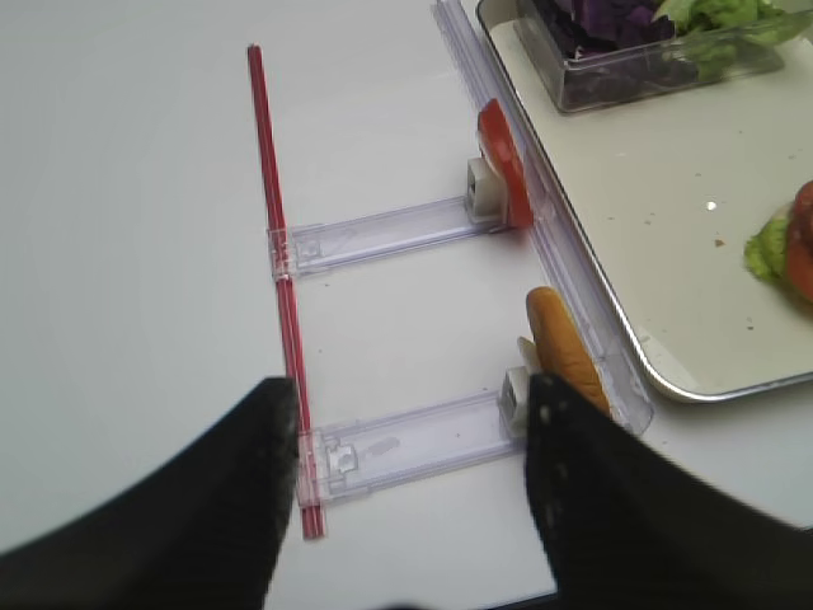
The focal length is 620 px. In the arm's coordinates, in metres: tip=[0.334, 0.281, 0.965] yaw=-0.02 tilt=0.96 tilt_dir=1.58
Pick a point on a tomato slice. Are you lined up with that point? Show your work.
Tomato slice: pixel (501, 146)
Going straight down, the gripper lands at: (426, 580)
Error right in the image ~ 0.050 m
Error up in the image ~ 0.220 m
Image right, in the arm's axes = (cos(yaw), sin(yaw)) = (cos(-0.02), sin(-0.02)) = (1.000, -0.020)
Image up, in the arm's axes = (-sin(yaw), cos(yaw)) = (0.020, 1.000)
Move = error right * image right + error up * image up = 0.050 * (1.000, -0.020) + 0.220 * (0.020, 1.000) = (0.054, 0.219) m
New position = tip + move = (0.334, 0.281) + (0.054, 0.219) = (0.388, 0.500) m
Length of the move = sqrt(0.054**2 + 0.219**2) = 0.226 m
Lined up (within 0.02 m)? 0.226 >= 0.02, so no
